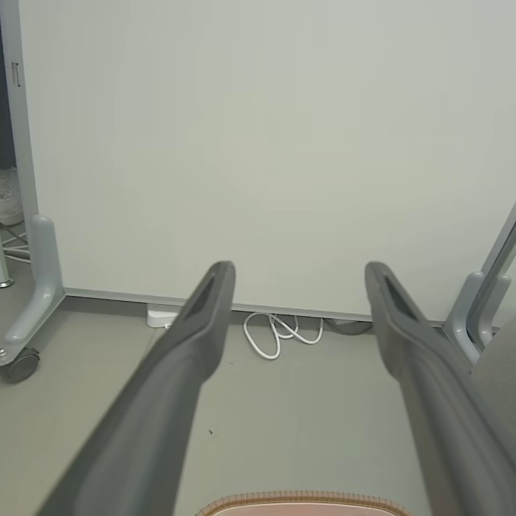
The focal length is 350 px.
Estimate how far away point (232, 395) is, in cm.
70.1
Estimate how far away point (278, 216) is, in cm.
73.2
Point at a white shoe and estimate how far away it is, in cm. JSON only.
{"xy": [6, 183], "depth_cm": 103.9}
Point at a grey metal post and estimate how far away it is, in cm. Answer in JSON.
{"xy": [467, 325], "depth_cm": 95.4}
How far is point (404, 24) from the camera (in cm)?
58.4
